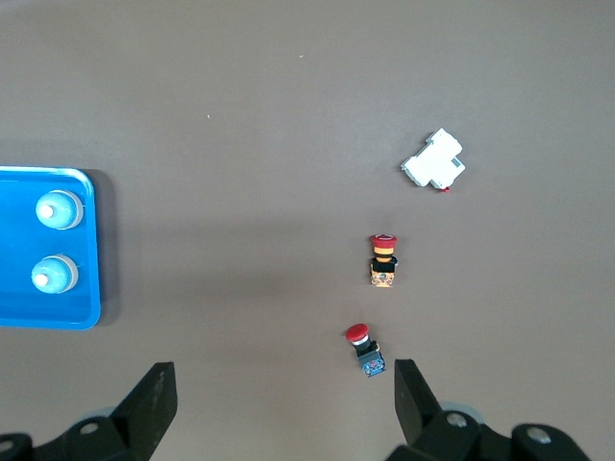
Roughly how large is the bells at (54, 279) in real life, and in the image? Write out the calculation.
Actual size ≈ 6.0 cm
Opposite edges: (54, 255), (54, 293)
Size in the image = 293 - 255 = 38 px
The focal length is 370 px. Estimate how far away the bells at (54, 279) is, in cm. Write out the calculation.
Depth = focal length · actual size / size in the image = 370 · 6.0 / 38 = 58.4 cm
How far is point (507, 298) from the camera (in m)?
0.588
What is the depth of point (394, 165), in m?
0.567
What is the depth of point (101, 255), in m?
0.618
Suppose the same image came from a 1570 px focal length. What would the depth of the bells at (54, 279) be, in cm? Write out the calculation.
Depth = focal length · actual size / size in the image = 1570 · 6.0 / 38 = 247.9 cm
